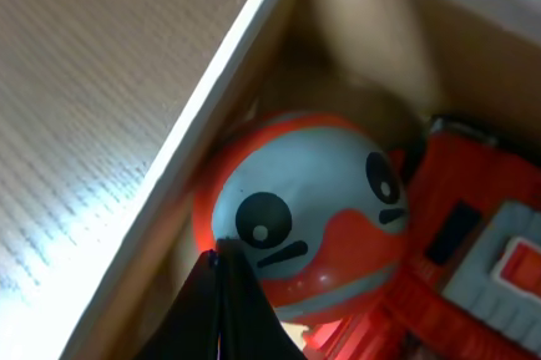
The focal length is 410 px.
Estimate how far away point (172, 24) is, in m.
0.168
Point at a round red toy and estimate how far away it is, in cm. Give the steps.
Pixel: (304, 211)
Edges: (227, 143), (385, 282)
Apparent size = sqrt((385 - 227)^2 + (282 - 143)^2) = 210 px
Physical size ≈ 5.2 cm
Distance from the camera = focal length * physical size / apparent size = 410 * 5.2 / 210 = 10.2 cm
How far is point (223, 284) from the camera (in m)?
0.079
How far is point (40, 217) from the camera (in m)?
0.176
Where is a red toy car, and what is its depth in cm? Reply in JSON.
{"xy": [499, 248], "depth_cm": 10.7}
